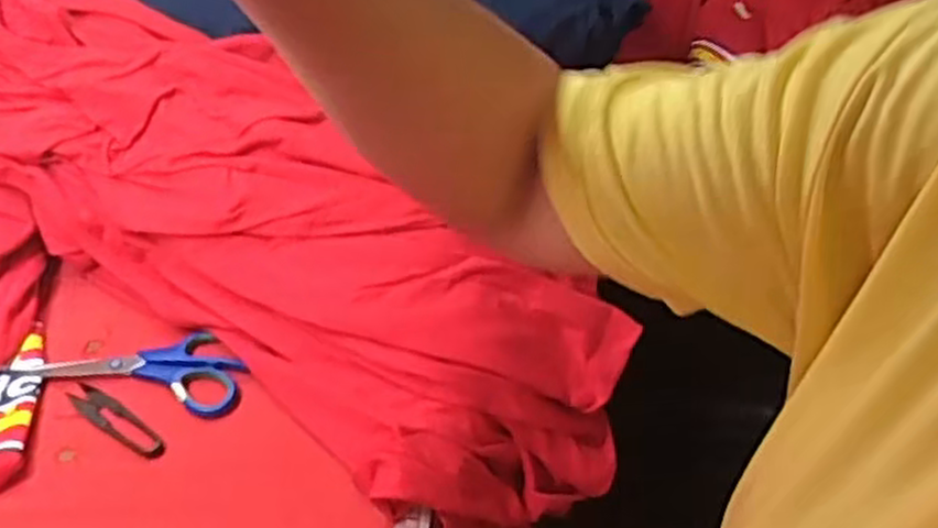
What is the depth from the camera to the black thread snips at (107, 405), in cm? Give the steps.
Edges: (69, 392), (157, 458)
Physical size across the view ≈ 8.0 cm
Size in the image = √((157 − 69)² + (458 − 392)²) = 110 px
Focal length ≈ 850 px
Depth = focal length × physical size ÷ size in the image = 850 × 8.0 ÷ 110 = 61.8 cm
